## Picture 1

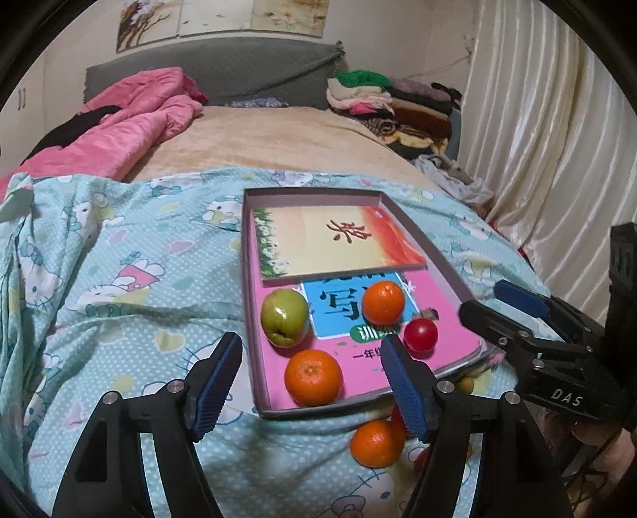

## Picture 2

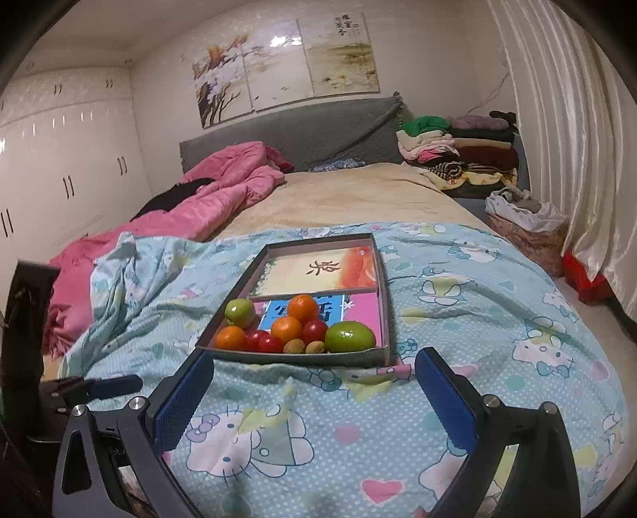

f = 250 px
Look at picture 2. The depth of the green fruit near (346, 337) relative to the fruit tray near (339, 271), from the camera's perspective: closer.
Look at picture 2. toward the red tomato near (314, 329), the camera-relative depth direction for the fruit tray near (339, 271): closer
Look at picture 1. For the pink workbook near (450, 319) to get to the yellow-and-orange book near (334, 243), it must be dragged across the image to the left.
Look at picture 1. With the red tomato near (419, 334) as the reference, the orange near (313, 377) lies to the left in the picture.
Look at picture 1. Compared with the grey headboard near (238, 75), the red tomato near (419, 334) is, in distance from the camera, closer.
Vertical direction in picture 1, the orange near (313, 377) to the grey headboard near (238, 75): up.
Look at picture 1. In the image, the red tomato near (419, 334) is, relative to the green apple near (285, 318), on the right.
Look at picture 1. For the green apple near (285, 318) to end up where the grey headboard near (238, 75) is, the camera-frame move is 0.534 m left, 1.497 m up and 1.151 m forward.
